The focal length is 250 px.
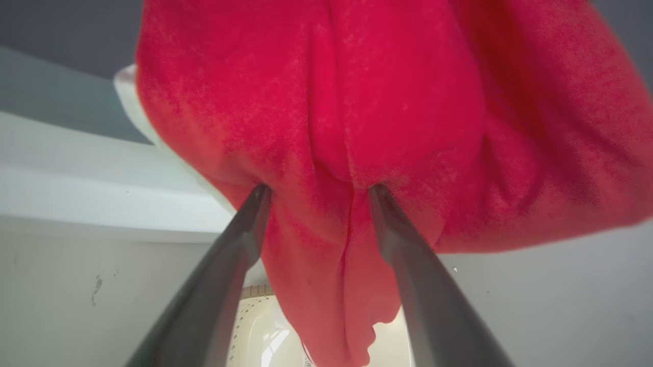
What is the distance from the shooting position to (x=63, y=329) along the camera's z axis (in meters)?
0.346

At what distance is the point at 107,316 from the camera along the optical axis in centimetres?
35.7

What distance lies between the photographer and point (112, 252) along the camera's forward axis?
0.385 m

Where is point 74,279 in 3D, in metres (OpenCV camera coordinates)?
(-0.389, 0.160, 0.370)

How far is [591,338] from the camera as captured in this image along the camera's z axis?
0.379 metres

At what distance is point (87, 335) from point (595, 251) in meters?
0.856

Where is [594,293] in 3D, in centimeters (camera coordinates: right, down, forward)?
(47.0, 20.4, 40.5)

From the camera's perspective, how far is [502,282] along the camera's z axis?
40.4cm

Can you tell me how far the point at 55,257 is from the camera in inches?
14.84

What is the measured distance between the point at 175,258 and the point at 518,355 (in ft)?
1.814

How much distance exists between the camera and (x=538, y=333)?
379 millimetres

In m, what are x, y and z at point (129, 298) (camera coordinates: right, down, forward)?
(-0.294, 0.184, 0.366)

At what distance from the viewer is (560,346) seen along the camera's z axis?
0.373 meters

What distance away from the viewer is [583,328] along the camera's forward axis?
1.260 ft

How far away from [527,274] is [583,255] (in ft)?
0.421
